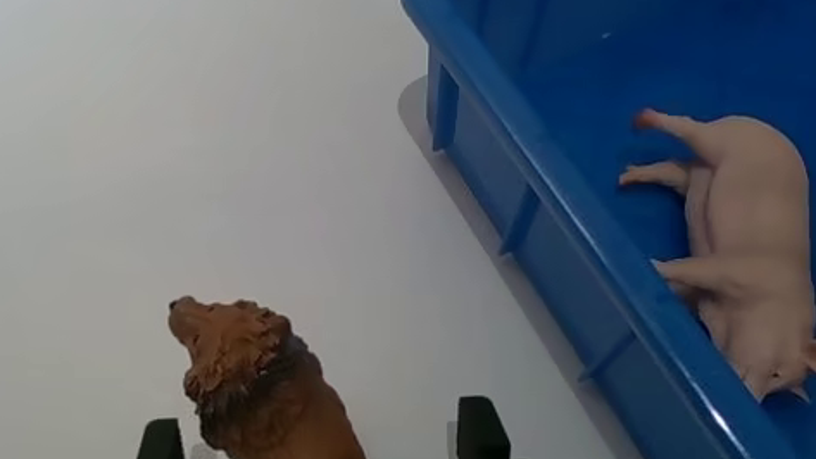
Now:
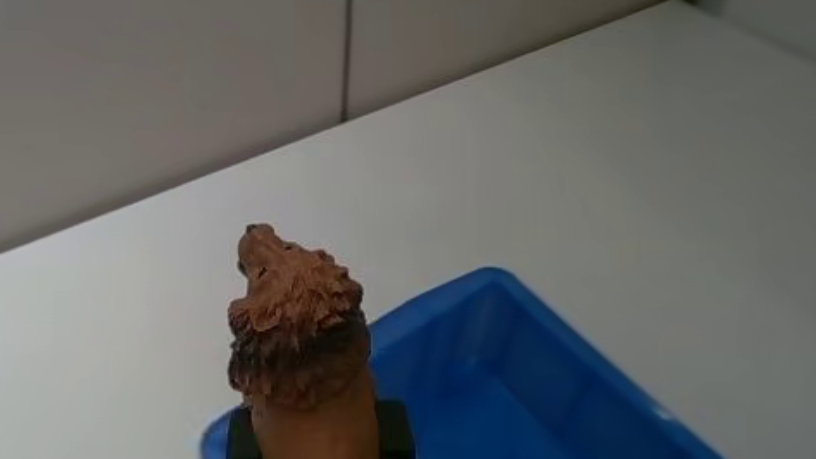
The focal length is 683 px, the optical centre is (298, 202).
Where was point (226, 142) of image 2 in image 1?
out of view
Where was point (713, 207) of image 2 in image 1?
out of view
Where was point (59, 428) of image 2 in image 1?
[208, 16]
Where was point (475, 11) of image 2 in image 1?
out of view
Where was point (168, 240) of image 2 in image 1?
out of view
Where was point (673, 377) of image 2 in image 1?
out of view
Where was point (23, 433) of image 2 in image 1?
[166, 19]
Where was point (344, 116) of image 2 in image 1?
out of view
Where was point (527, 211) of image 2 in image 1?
out of view
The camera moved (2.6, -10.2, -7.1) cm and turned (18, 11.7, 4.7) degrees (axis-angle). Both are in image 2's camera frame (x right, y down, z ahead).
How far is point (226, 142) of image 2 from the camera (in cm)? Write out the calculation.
Same point in image 1: out of view, so can't triangulate
Depth by eye ≈ 52.5 cm
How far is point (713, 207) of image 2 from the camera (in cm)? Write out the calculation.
Same point in image 1: out of view, so can't triangulate
Depth by eye ≈ 48.3 cm
